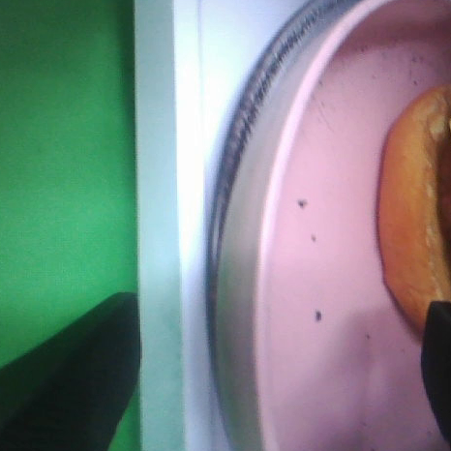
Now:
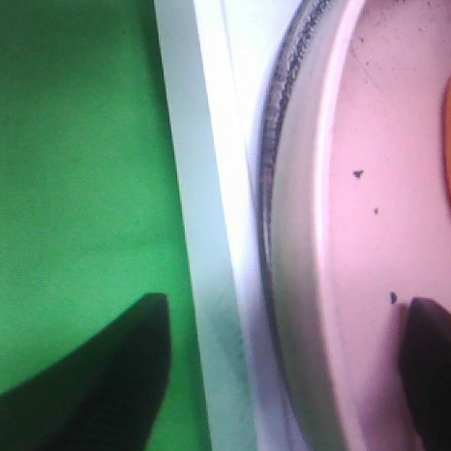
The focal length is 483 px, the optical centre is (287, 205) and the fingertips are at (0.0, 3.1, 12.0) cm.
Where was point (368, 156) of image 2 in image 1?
[313, 189]
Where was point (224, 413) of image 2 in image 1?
[156, 405]
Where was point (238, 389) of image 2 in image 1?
[172, 385]
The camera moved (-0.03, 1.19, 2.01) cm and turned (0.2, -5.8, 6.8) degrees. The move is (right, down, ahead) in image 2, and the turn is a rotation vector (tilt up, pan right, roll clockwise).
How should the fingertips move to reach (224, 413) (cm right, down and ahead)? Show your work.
In image 1: (156, 405)
Lens distortion: too large to triangulate
Depth ~ 11.2 cm
Right of the camera = (x - centre x) * depth / focal length = (224 - 287) * 11.2 / 483 = -1.5 cm
Down from the camera = (y - centre y) * depth / focal length = (413 - 205) * 11.2 / 483 = 4.8 cm
Offset = (right, down, depth) - fingertips = (-1.5, 4.8, 11.2) - (0.0, 3.1, 12.0) = (-1.5, 1.7, -0.8) cm
Would closing now pinch that exact spot? maybe
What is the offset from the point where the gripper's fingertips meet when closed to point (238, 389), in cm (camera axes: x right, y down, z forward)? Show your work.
In image 1: (172, 385)
Lens distortion: small
With the camera's turn undone = (172, 385) rotated by (-0.2, 5.8, -6.8) degrees = (244, 393)
Shift in x = 244 - 238 = 6 px, too small to triangulate
Depth ~ 10.6 cm
Right of the camera = (x - centre x) * depth / focal length = (238 - 287) * 10.6 / 483 = -1.1 cm
Down from the camera = (y - centre y) * depth / focal length = (389 - 205) * 10.6 / 483 = 4.0 cm
Offset = (right, down, depth) - fingertips = (-1.1, 4.0, 10.6) - (0.0, 3.1, 12.0) = (-1.1, 0.9, -1.4) cm
Would closing now pinch that exact spot? yes
